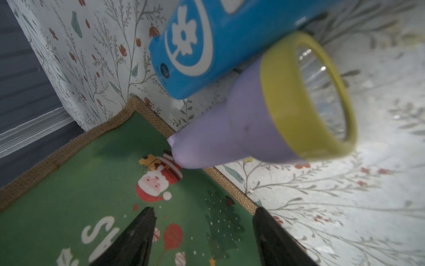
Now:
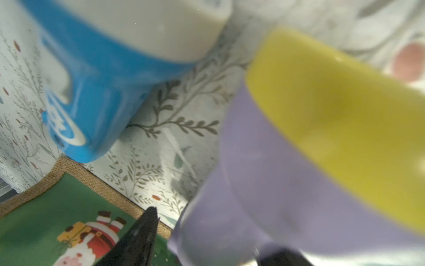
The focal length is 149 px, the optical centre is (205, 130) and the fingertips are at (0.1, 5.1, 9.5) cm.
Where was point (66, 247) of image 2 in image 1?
[146, 169]
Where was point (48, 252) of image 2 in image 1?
[135, 169]
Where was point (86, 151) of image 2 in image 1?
[191, 85]
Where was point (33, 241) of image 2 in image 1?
[122, 160]
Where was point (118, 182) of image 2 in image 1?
[183, 127]
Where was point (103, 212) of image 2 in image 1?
[168, 151]
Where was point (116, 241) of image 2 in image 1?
[181, 176]
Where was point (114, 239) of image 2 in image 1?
[179, 174]
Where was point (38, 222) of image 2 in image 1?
[122, 146]
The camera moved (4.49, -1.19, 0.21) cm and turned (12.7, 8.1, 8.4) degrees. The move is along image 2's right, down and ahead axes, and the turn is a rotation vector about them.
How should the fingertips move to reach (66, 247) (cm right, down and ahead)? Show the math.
Match in image 1: (146, 169)
Lens distortion: small
Corrected for the turn = (146, 169) rotated by (-12.7, -8.1, -8.4) degrees = (123, 223)
Disparity in x = 123 − 66 = 57 px
Pixels from centre = 123 − 205 = -82 px
Depth = (focal length × move right − pixels from centre × move ahead) ÷ disparity = (149 × 4.49 − (-82) × 0.21) ÷ 57 = (669.01 − (-17.22)) ÷ 57 = 686.23 ÷ 57 = 12.0 cm
Right of the camera ≈ -11.2 cm
Down from the camera ≈ 8.8 cm
Offset = (right, down, depth) − fingertips = (-11.2, 8.8, 12.0) − (0.1, 5.1, 9.5) = (-11.3, 3.7, 2.5) cm
Is that point where the fingertips would close? no
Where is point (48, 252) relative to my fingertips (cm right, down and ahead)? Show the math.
Match in image 1: (135, 169)
Lens distortion: small
Corrected for the turn = (135, 169) rotated by (-12.7, -8.1, -8.4) degrees = (109, 226)
Disparity in x = 109 − 48 = 61 px
Pixels from centre = 109 − 205 = -96 px
Depth = (focal length × move right − pixels from centre × move ahead) ÷ disparity = (149 × 4.49 − (-96) × 0.21) ÷ 61 = (669.01 − (-20.16)) ÷ 61 = 689.17 ÷ 61 = 11.3 cm
Right of the camera ≈ -11.9 cm
Down from the camera ≈ 8.6 cm
Offset = (right, down, depth) − fingertips = (-11.9, 8.6, 11.3) − (0.1, 5.1, 9.5) = (-12.0, 3.5, 1.8) cm
Is that point where the fingertips would close? no
